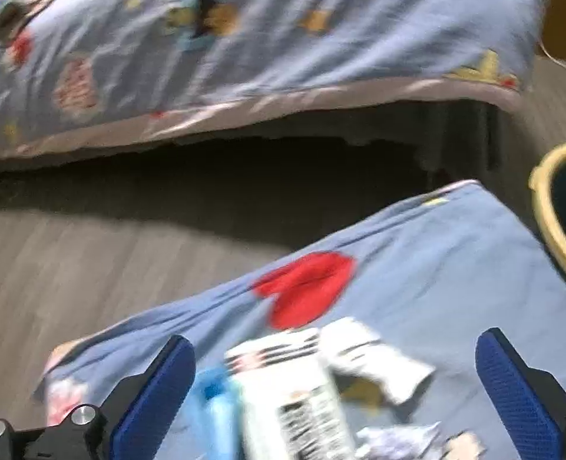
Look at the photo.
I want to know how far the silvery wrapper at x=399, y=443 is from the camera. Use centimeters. 21.3 centimeters
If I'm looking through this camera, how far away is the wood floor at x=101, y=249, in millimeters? 752 millimeters
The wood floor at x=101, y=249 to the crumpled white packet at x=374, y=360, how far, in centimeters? 70.5 centimeters
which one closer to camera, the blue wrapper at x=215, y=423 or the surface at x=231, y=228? the blue wrapper at x=215, y=423
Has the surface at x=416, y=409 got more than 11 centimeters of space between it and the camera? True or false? true
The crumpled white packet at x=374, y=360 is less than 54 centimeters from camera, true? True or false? true
